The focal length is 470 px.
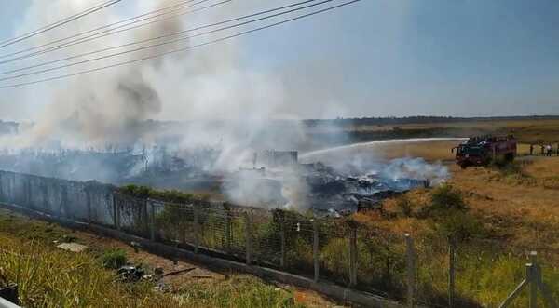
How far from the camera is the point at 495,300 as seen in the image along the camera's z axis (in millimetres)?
7758

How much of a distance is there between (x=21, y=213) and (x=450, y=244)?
1858 cm

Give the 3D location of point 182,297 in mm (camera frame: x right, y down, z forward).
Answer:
(-1211, 1785, 5789)

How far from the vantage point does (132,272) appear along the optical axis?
31.7 feet

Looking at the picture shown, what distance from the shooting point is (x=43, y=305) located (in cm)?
366

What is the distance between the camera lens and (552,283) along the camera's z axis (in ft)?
23.4

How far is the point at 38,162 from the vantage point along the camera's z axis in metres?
36.4

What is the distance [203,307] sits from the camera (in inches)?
181

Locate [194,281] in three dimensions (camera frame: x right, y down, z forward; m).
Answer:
(-1.95, 2.92, 10.65)

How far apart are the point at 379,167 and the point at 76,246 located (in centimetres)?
3054

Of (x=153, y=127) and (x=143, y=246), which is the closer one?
(x=143, y=246)

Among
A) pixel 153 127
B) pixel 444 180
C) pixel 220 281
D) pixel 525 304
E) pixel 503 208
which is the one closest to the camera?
pixel 525 304

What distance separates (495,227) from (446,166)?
81.3 ft

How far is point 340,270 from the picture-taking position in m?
9.91

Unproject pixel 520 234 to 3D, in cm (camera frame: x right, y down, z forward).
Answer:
(812, 273, 1569)

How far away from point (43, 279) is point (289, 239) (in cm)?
721

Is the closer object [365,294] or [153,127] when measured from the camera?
[365,294]

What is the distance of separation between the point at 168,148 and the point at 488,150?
31012 millimetres

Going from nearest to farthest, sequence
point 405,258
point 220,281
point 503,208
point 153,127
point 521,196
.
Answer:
1. point 405,258
2. point 220,281
3. point 503,208
4. point 521,196
5. point 153,127

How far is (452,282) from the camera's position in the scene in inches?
313

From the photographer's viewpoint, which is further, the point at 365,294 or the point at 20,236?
the point at 20,236

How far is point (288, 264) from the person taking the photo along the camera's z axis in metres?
10.9

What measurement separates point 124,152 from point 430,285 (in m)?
38.0
